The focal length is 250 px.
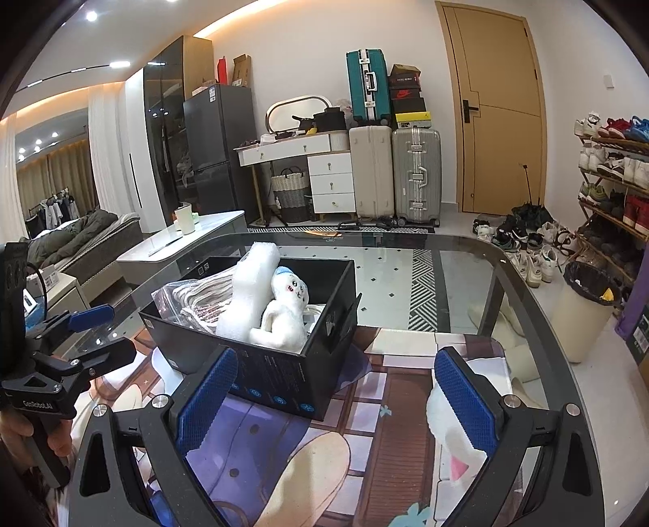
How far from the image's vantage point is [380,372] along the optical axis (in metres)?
0.199

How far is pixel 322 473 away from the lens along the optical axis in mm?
126

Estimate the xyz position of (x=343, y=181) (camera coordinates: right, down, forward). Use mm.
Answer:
(54, -744, 1766)

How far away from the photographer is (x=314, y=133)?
1.628m

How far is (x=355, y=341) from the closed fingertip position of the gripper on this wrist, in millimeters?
109

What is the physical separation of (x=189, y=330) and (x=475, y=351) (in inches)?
9.56

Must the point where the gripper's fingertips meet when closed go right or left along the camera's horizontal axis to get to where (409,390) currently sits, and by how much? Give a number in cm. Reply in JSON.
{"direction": "right", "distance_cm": 5.7}

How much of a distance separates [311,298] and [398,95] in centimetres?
186.9

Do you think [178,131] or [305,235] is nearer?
[305,235]

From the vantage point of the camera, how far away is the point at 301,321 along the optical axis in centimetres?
18.1

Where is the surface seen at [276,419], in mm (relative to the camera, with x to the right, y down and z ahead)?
(-46, 106, 166)

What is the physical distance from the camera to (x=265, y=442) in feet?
0.484

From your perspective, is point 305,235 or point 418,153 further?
point 418,153

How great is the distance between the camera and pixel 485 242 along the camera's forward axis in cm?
41.8

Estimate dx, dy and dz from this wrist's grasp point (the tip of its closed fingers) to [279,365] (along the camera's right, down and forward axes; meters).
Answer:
(-0.034, 0.012, 0.008)

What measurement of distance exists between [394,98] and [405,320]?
158.2cm

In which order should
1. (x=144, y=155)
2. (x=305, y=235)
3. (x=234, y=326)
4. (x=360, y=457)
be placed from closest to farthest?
(x=360, y=457), (x=234, y=326), (x=305, y=235), (x=144, y=155)

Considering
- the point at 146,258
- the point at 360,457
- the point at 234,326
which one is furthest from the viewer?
the point at 146,258

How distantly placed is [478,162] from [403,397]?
2.267 meters

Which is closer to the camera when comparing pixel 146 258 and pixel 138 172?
pixel 146 258

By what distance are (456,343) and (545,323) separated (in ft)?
0.446

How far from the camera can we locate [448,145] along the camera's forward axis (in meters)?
1.762

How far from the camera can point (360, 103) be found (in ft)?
4.706

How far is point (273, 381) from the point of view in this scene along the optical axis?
0.148 m

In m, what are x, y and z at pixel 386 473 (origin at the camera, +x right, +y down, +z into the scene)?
(0.032, 0.123, 0.122)

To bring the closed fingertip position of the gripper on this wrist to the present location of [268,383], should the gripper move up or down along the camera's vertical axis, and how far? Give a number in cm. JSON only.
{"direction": "down", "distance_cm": 3.2}

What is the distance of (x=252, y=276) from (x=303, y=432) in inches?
4.90
